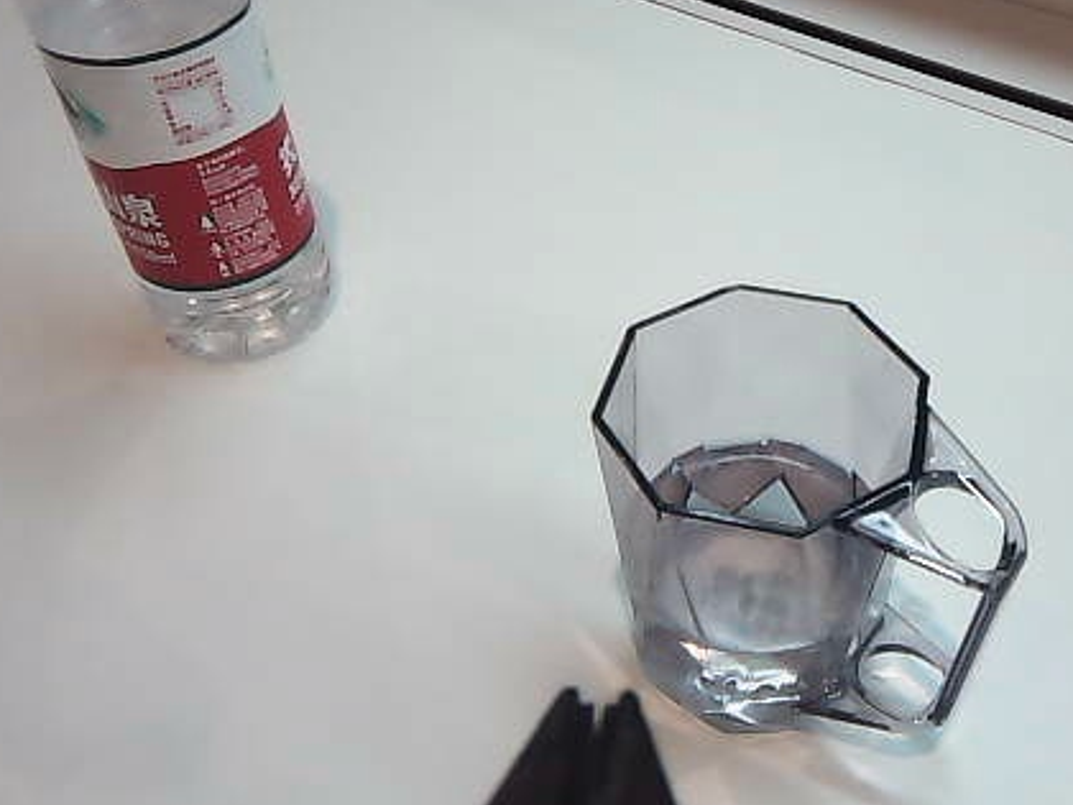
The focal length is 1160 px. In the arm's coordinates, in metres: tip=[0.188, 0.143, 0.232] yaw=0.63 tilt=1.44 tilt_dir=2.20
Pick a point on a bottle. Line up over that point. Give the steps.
Bottle: at (149, 39)
Where the gripper would land: below the picture
Error right in the picture ≈ -0.155 m
Error up in the picture ≈ 0.251 m
Picture right, in the arm's axes = (cos(yaw), sin(yaw)) = (cos(0.63), sin(0.63)) = (0.808, 0.589)
Picture up, in the arm's axes = (-sin(yaw), cos(yaw)) = (-0.589, 0.808)
Move = error right * picture right + error up * picture up = -0.155 * (0.808, 0.589) + 0.251 * (-0.589, 0.808) = (-0.273, 0.112) m
New position = tip + move = (0.188, 0.143) + (-0.273, 0.112) = (-0.085, 0.255) m
Distance to move = sqrt((-0.273)^2 + 0.112^2) = 0.295 m
Already lined up (within 0.02 m)? 0.295 >= 0.02, so no
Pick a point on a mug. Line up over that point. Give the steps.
Mug: at (775, 499)
Where the gripper would land: below the picture
Error right in the picture ≈ 0.029 m
Error up in the picture ≈ 0.164 m
Picture right, in the arm's axes = (cos(yaw), sin(yaw)) = (cos(0.63), sin(0.63)) = (0.808, 0.589)
Picture up, in the arm's axes = (-sin(yaw), cos(yaw)) = (-0.589, 0.808)
Move = error right * picture right + error up * picture up = 0.029 * (0.808, 0.589) + 0.164 * (-0.589, 0.808) = (-0.073, 0.150) m
New position = tip + move = (0.188, 0.143) + (-0.073, 0.150) = (0.115, 0.293) m
Distance to move = sqrt((-0.073)^2 + 0.150^2) = 0.167 m
Already lined up (within 0.02 m)? 0.167 >= 0.02, so no
